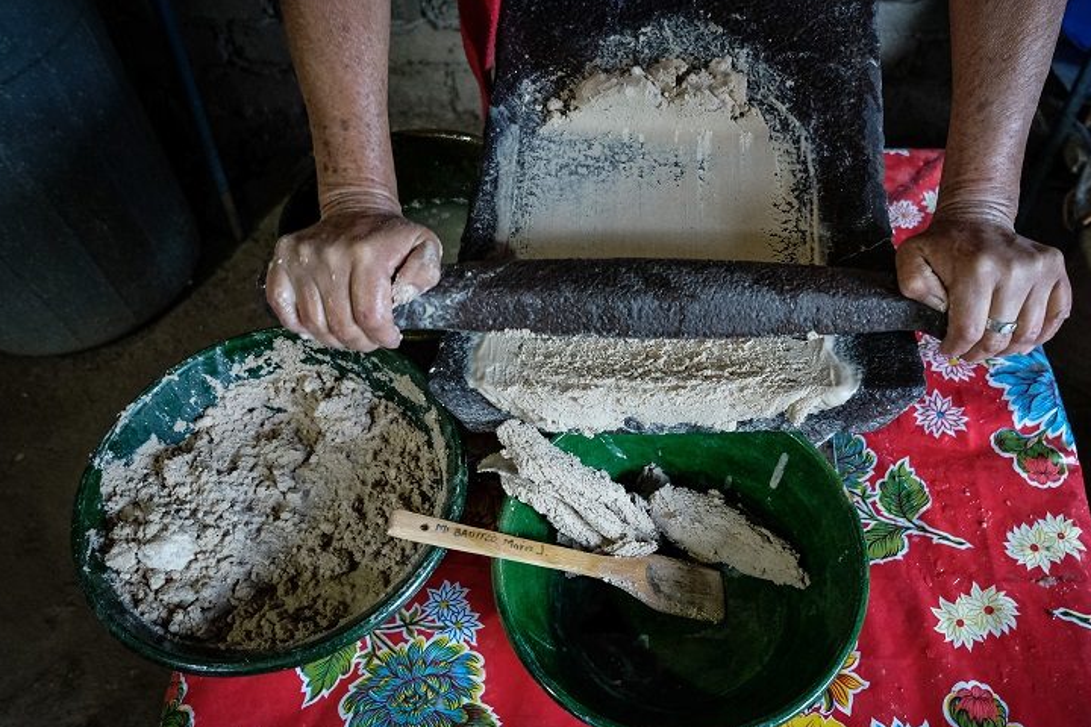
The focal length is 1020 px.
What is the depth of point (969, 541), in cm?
67.5
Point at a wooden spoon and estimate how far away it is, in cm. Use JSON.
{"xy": [622, 573], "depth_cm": 60.4}
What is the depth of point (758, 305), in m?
0.565
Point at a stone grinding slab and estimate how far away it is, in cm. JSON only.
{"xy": [790, 87], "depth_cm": 70.4}
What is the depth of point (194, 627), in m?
0.590
